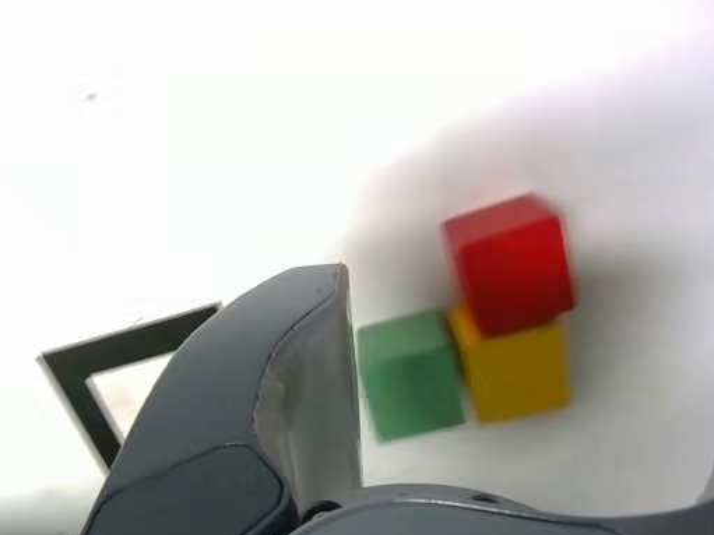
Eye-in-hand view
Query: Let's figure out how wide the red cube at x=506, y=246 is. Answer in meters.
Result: About 0.041 m
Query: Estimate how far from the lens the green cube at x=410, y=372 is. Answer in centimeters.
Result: About 22.7 cm
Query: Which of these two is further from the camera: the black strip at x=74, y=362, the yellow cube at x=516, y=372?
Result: The black strip
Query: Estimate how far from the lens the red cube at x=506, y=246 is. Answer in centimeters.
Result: About 20.3 cm
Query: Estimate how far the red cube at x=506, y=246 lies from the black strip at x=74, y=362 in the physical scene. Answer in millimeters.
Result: About 211 mm
